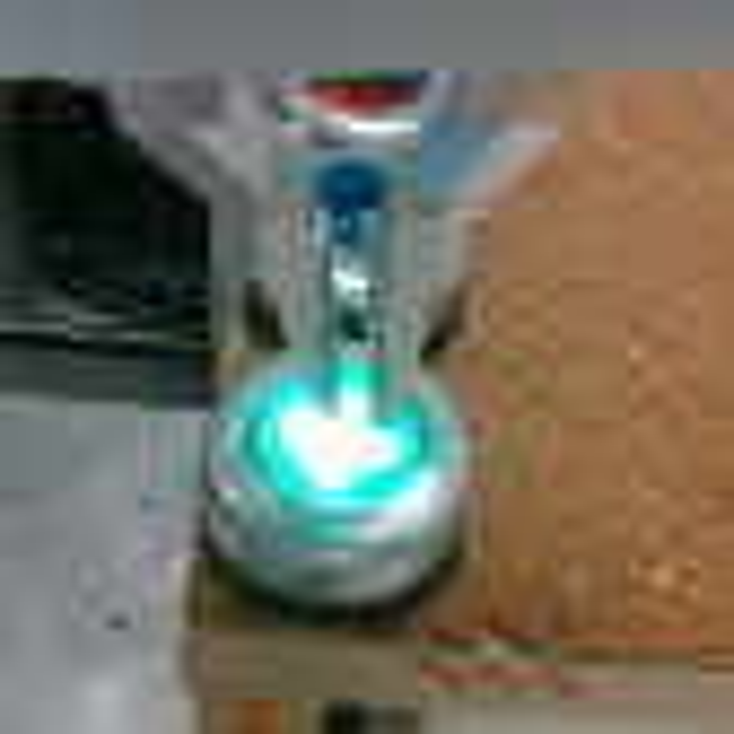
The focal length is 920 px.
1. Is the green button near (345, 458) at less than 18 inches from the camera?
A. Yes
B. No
A
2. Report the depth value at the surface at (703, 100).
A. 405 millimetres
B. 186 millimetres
A
